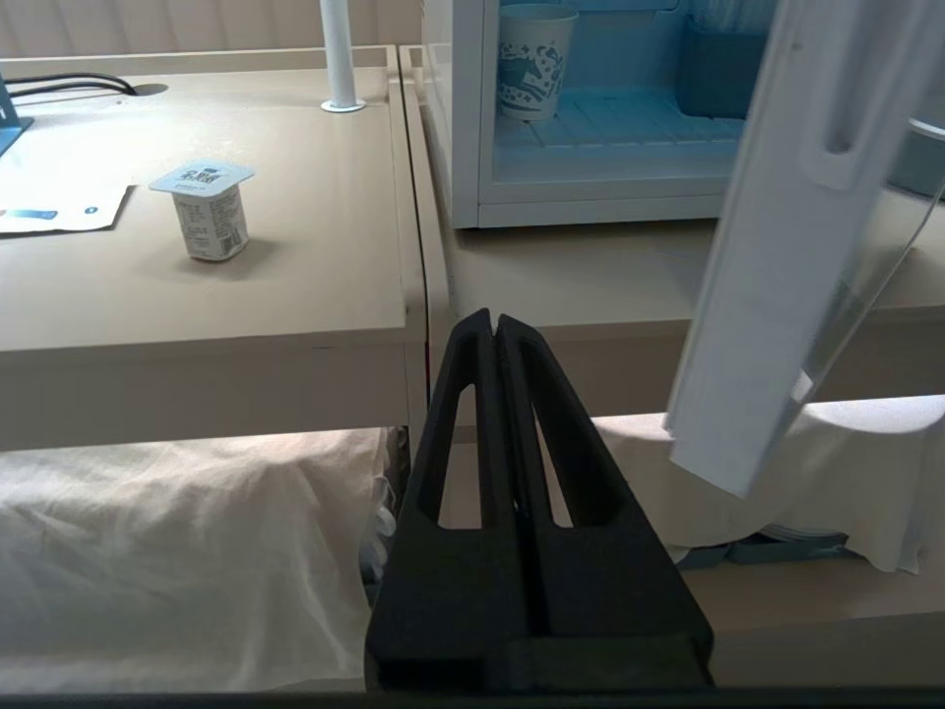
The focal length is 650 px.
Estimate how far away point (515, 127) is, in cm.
59.7
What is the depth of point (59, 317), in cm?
46.3
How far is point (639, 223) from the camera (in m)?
0.56
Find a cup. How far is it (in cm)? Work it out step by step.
Location: (204, 208)
Edge pixels: (191, 162), (241, 250)
Span in pixels = √((241 - 191)² + (250 - 162)²) = 101 px
True span ≈ 7.8 cm
Distance = focal length × true span / span in pixels = 650 × 7.8 / 101 = 50.2 cm
